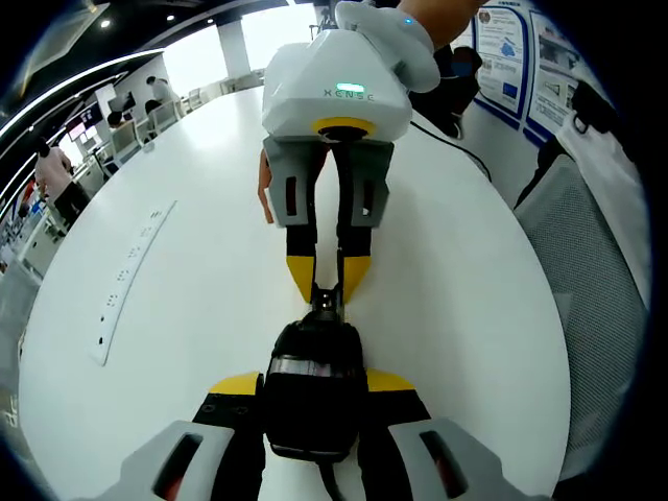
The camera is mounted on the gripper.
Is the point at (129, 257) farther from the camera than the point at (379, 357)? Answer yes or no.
yes
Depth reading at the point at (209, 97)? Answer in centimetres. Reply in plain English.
The point at (209, 97) appears at a camera distance of 372.8 cm.
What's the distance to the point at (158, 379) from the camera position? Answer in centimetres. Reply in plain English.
From where the picture was taken, the point at (158, 379) is about 15.2 cm away.
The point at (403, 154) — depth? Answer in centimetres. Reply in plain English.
The distance between the lens and the point at (403, 154) is 34.6 cm.
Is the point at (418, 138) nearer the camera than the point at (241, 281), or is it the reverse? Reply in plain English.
Between the point at (418, 138) and the point at (241, 281), the one closer to the camera is the point at (241, 281).
